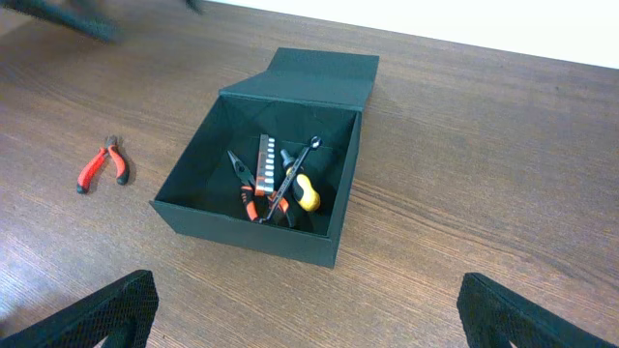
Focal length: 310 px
Query: How far forward until the jaws are level with the dark green box located at column 243, row 230?
[A] 203 mm
[B] 341 mm
[C] 121 mm
[D] 571 mm
Result: A
Query: For alignment with the dark green box located at column 243, row 230, what lateral step should the arm take?
[A] left: 68 mm
[B] right: 68 mm
Result: A
